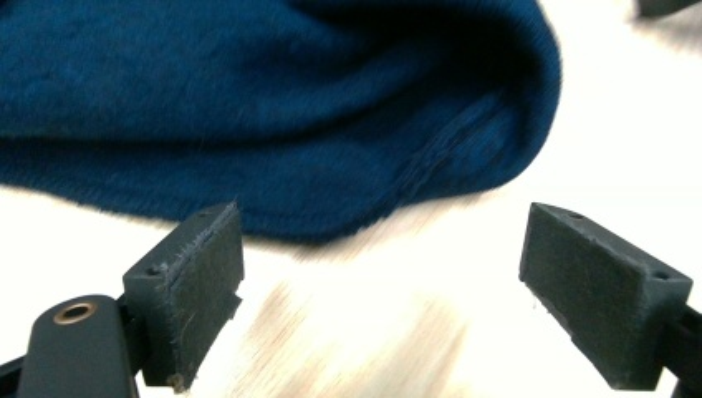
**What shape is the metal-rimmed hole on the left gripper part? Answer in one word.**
Round

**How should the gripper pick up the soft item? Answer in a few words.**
Pinch a fold and lift gently

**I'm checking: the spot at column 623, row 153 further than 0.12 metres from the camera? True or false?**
True

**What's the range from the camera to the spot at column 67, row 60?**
Roughly 0.137 metres.

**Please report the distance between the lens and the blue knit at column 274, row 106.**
0.128 metres or so.

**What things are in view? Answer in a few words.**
Blue fabric, gripper fingers, pale surface

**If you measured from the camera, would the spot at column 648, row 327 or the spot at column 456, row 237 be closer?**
The spot at column 648, row 327, I think.

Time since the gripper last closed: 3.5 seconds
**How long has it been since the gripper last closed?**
It has been 3.5 seconds since the gripper last closed.

